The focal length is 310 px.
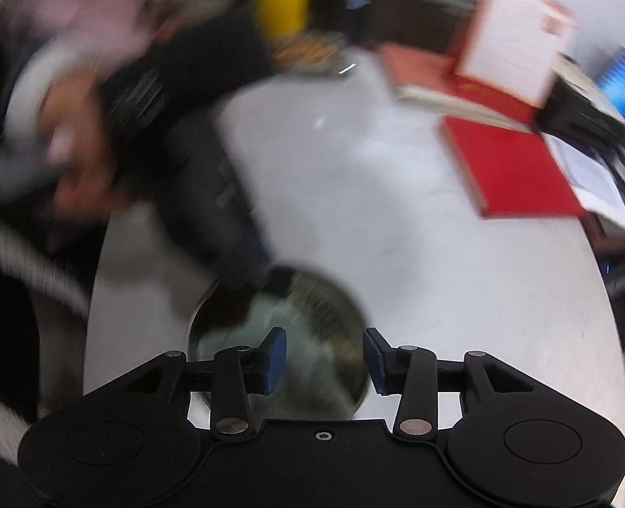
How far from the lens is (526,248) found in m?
0.377

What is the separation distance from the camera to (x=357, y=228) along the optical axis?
0.347m

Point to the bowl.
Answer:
[313, 298]

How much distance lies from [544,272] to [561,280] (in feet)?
0.144

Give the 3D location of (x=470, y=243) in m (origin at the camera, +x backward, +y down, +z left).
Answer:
(-0.362, -0.015, -0.200)

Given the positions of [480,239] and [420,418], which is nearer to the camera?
[420,418]

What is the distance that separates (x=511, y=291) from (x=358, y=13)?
0.661m

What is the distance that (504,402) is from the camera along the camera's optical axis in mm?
55

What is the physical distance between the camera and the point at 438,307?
12.52 inches

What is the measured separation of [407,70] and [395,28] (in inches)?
8.47

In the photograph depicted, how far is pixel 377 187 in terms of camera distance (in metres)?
0.377

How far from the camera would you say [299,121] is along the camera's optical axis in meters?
0.412

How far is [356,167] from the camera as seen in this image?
387 mm

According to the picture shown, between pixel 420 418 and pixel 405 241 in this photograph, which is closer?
pixel 420 418

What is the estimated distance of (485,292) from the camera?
0.334 meters

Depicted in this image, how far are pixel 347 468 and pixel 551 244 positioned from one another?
51.6 cm

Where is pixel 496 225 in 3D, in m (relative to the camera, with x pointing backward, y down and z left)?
(-0.384, -0.042, -0.258)

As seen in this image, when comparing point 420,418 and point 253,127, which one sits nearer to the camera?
point 420,418
